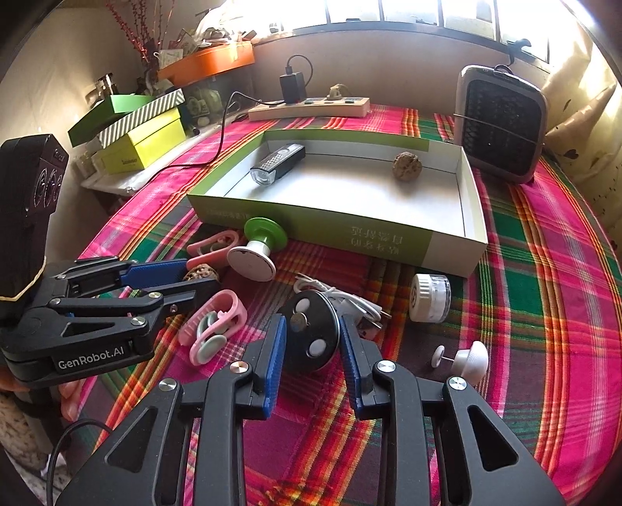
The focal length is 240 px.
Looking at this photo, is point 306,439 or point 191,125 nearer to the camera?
point 306,439

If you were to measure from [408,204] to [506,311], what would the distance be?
121mm

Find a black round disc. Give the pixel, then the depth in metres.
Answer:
(311, 331), 0.113 metres

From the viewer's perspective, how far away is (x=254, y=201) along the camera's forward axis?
16.4 centimetres

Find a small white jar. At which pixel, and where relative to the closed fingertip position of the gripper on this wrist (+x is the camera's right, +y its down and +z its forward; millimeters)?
(429, 297), offset (60, -18, -20)

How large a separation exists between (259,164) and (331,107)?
255 millimetres

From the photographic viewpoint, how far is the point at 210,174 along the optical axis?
21.2cm

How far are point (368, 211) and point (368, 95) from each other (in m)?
0.471

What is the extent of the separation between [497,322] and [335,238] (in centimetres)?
12.5

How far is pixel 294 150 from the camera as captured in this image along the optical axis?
0.794 ft

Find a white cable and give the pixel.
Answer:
(342, 301)

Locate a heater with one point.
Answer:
(501, 124)

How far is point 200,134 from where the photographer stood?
1.558 feet

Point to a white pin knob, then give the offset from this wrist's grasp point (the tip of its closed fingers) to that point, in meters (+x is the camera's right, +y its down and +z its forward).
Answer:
[466, 357], offset (0.075, 0.010, -0.038)

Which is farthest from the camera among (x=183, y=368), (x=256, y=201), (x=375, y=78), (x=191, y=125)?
(x=191, y=125)

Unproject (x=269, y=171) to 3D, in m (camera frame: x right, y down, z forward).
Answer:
(-0.039, -0.088, 0.222)

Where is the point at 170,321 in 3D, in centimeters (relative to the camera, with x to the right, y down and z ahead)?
(-10.2, 4.4, 15.1)

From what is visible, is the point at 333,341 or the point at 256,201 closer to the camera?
the point at 333,341

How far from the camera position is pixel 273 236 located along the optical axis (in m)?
0.160

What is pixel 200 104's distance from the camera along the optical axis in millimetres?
497

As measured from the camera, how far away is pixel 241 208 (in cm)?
17.6

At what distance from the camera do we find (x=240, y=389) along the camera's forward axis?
0.227 feet
